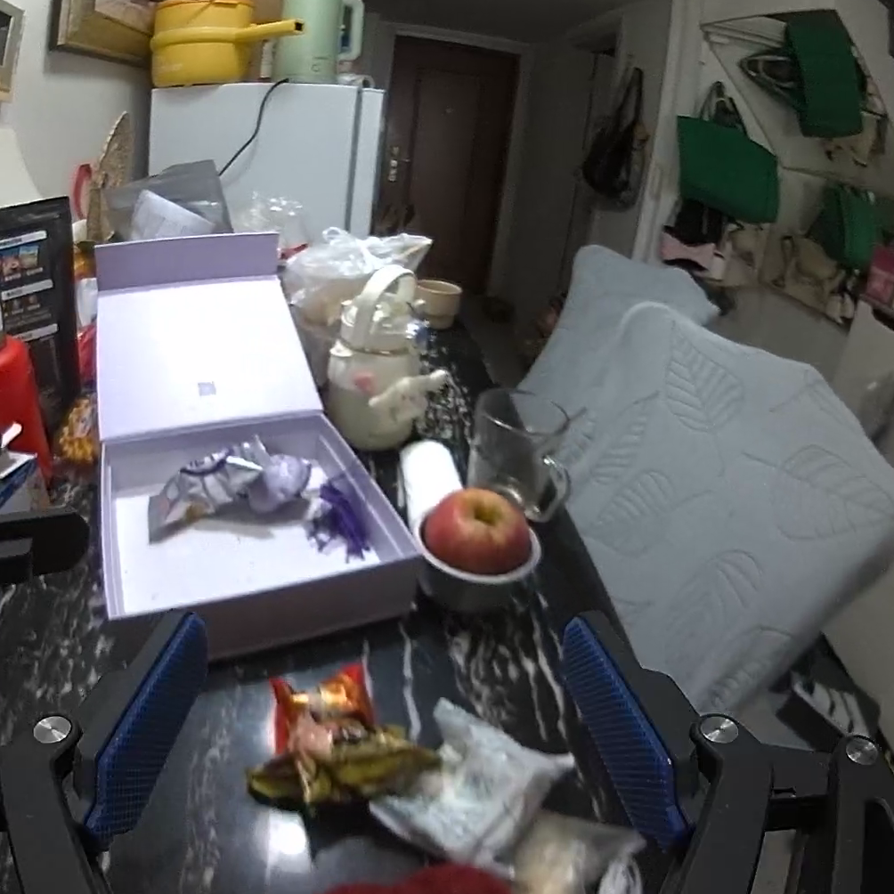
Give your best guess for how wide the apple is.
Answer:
3.1 in
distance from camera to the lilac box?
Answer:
21.1 in
